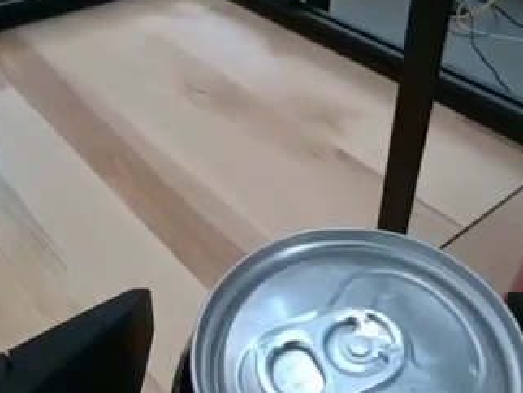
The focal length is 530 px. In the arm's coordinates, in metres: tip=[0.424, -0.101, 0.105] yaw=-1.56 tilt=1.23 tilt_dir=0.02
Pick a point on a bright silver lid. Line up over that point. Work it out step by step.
Bright silver lid: pixel (359, 367)
Going straight down, the gripper lands at: (332, 312)
Gap right in the picture ≈ 0.002 m
Gap up in the picture ≈ -0.021 m
Picture right, in the arm's axes = (cos(yaw), sin(yaw)) = (cos(-1.56), sin(-1.56)) = (0.011, -1.000)
Picture up, in the arm's axes = (-sin(yaw), cos(yaw)) = (1.000, 0.011)
Move = gap right × picture right + gap up × picture up = 0.002 × (0.011, -1.000) + (-0.021) × (1.000, 0.011) = (-0.021, -0.002) m
Target = tip + move = (0.424, -0.101) + (-0.021, -0.002) = (0.403, -0.103) m
Length of the move = √((-0.021)² + (-0.002)²) = 0.021 m
Lined up already (within 0.02 m)? 0.021 ≥ 0.02, so no
